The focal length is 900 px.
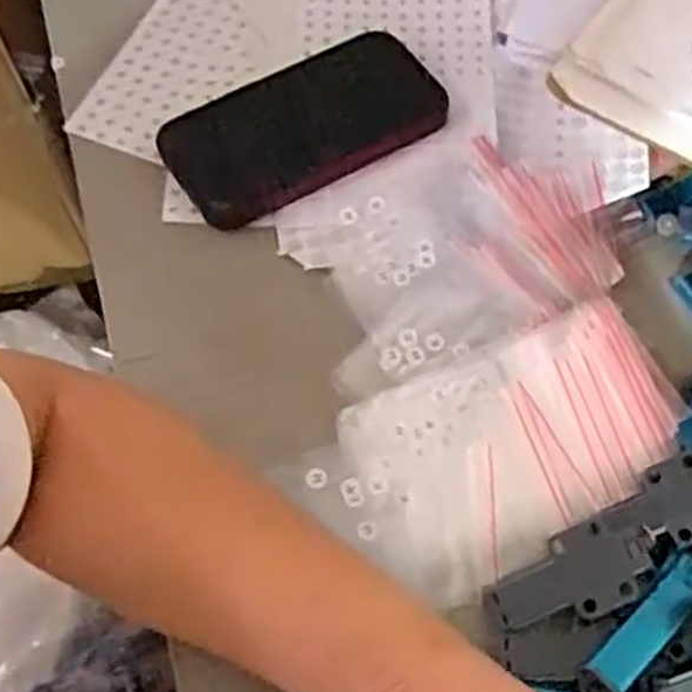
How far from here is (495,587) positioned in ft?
1.364

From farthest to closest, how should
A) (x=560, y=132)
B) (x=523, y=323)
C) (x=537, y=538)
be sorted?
(x=560, y=132), (x=523, y=323), (x=537, y=538)

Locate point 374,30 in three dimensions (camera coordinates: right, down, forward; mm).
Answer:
(19, -197, 583)

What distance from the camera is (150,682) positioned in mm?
589

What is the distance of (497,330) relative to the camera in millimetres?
490

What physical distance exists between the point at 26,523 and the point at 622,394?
0.290 metres

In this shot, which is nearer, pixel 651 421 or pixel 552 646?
pixel 552 646

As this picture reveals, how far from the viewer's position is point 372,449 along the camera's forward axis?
0.444m

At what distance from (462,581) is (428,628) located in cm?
8.4

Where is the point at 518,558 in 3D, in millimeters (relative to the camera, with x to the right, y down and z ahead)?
(83, 102, 421)

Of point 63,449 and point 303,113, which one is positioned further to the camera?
point 303,113

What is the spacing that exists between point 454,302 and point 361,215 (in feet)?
0.239

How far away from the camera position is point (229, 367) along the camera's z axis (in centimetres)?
48.9

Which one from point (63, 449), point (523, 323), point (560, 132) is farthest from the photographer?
point (560, 132)

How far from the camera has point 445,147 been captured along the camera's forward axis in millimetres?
538

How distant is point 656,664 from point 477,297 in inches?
8.47

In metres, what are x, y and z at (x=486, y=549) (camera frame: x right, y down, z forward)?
(0.068, 0.099, 0.425)

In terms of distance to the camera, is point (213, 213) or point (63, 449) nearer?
point (63, 449)

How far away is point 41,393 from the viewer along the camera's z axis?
0.388m

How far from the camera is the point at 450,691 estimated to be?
32.8 centimetres

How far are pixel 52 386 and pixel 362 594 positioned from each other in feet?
0.518

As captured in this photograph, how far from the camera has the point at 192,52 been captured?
23.37 inches

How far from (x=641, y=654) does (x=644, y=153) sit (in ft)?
0.964
